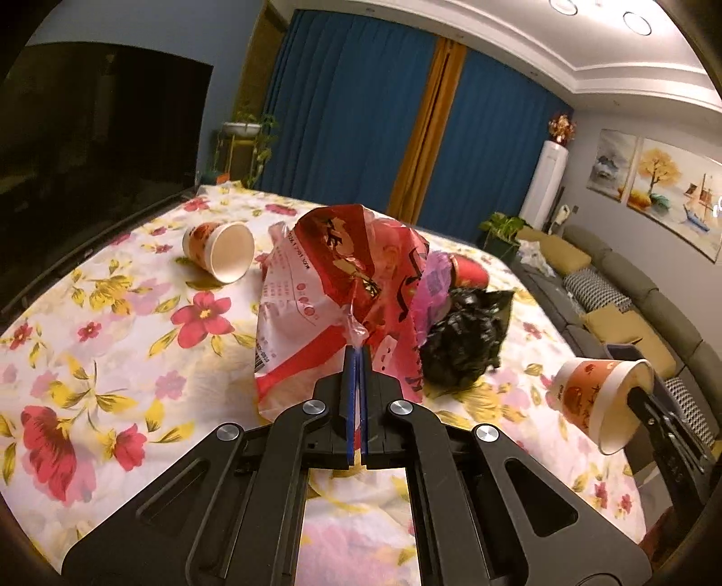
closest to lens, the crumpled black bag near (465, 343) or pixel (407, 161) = The crumpled black bag near (465, 343).
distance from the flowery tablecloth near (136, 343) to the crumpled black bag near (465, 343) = 0.31 m.
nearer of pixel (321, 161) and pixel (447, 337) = Pixel (447, 337).
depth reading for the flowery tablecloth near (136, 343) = 0.19 m.
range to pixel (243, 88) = 1.91 m.
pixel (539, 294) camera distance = 1.71 m.
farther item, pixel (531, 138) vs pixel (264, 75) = Pixel (531, 138).
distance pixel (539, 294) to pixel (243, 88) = 3.08 m.
